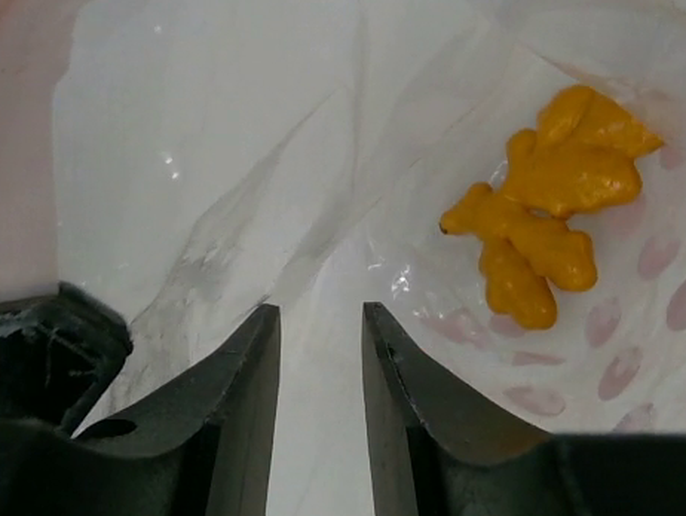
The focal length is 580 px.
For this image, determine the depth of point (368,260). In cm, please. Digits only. 39.3
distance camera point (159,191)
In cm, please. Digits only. 46.1
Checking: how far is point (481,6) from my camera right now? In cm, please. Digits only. 38.2
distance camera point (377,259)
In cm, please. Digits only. 39.0
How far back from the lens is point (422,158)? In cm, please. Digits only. 38.5
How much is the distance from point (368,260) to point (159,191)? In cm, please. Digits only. 18.6
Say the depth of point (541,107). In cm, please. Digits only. 36.0
